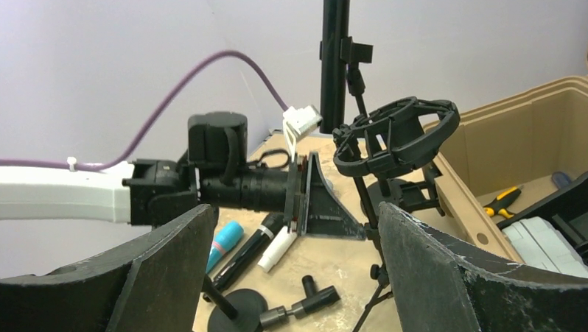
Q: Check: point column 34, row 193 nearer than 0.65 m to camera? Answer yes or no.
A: yes
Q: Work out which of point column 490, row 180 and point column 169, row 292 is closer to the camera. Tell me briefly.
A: It's point column 169, row 292.
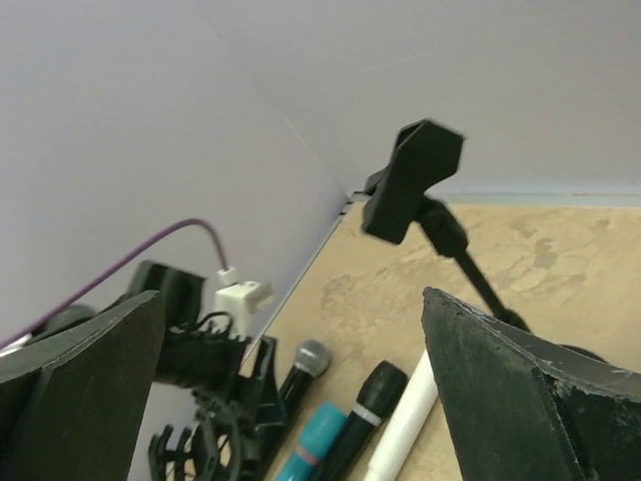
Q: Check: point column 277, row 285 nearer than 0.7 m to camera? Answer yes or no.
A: no
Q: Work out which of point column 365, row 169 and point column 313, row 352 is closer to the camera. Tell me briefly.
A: It's point column 313, row 352.
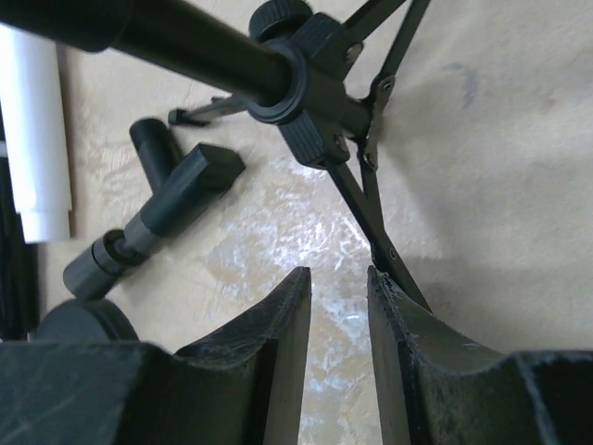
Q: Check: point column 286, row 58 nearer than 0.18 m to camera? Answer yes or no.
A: yes
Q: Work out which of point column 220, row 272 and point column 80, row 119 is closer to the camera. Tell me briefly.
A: It's point column 220, row 272.
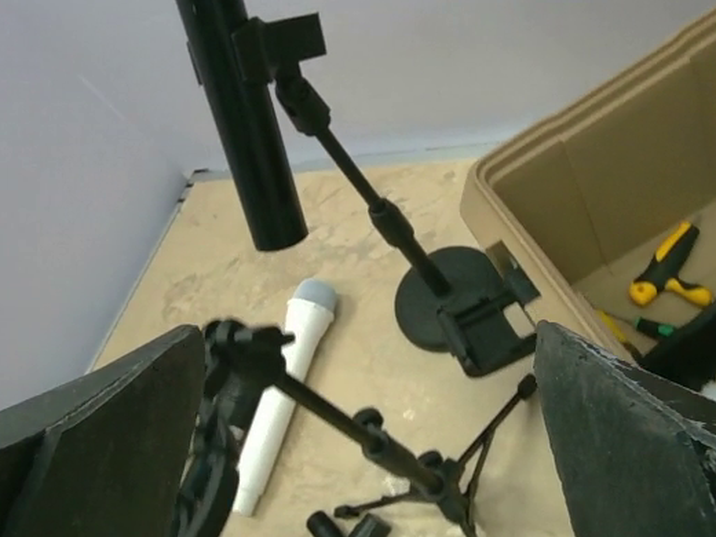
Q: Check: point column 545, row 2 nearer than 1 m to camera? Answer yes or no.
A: yes
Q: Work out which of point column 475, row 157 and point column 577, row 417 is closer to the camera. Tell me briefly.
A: It's point column 577, row 417.
